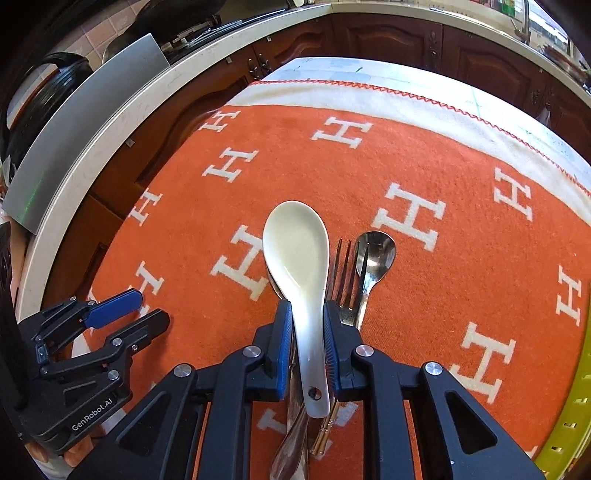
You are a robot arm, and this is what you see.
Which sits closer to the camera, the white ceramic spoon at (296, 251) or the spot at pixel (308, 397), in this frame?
the spot at pixel (308, 397)
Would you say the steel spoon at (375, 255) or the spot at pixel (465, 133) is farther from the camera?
It would be the spot at pixel (465, 133).
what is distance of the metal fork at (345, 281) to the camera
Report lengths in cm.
The metal fork at (345, 281) sits about 13.3 cm away.
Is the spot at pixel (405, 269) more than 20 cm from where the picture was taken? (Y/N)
N
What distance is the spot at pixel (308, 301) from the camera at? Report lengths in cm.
Somewhere near 12.1 cm.
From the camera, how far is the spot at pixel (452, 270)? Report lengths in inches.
I'd say 4.9 in.
